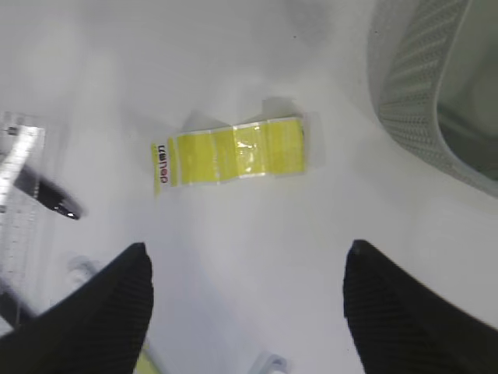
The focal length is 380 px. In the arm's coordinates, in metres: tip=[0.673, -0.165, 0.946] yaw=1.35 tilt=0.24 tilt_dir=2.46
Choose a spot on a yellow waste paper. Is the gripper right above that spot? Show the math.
Yellow waste paper: pixel (265, 147)
Where the gripper would land: (219, 166)
Gap right in the image ≈ 0.032 m
Gap up in the image ≈ 0.012 m
Image right, in the arm's axes = (cos(yaw), sin(yaw)) = (cos(1.35), sin(1.35)) = (0.219, 0.976)
Image up, in the arm's axes = (-sin(yaw), cos(yaw)) = (-0.976, 0.219)
Move = gap right × image right + gap up × image up = 0.032 × (0.219, 0.976) + 0.012 × (-0.976, 0.219) = (-0.005, 0.034) m
Goal = tip + move = (0.673, -0.165) + (-0.005, 0.034) = (0.668, -0.131) m
Distance to move = √((-0.005)² + 0.034²) = 0.034 m
Lined up (within 0.02 m)? 0.034 ≥ 0.02, so no
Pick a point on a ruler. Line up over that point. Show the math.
Ruler: pixel (21, 139)
Where the gripper would land: (219, 166)
Gap right in the image ≈ -0.128 m
Gap up in the image ≈ 0.018 m
Image right, in the arm's axes = (cos(yaw), sin(yaw)) = (cos(1.35), sin(1.35)) = (0.219, 0.976)
Image up, in the arm's axes = (-sin(yaw), cos(yaw)) = (-0.976, 0.219)
Move = gap right × image right + gap up × image up = -0.128 × (0.219, 0.976) + 0.018 × (-0.976, 0.219) = (-0.046, -0.121) m
Goal = tip + move = (0.673, -0.165) + (-0.046, -0.121) = (0.627, -0.286) m
Distance to move = √((-0.046)² + (-0.121)²) = 0.129 m
Lined up before the move (within 0.02 m)? 0.129 ≥ 0.02, so no
